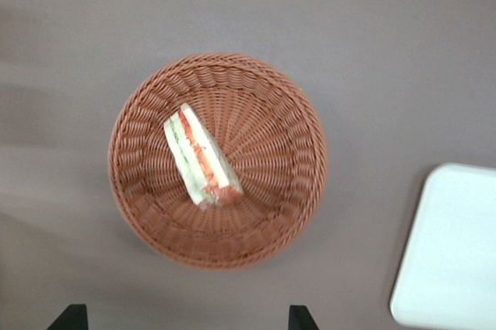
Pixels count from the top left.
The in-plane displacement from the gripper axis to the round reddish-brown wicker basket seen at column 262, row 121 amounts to 0.079 meters right and 0.110 meters up.
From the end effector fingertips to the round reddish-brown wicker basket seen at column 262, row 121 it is 0.367 meters.
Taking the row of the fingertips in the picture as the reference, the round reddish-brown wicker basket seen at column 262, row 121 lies above it.
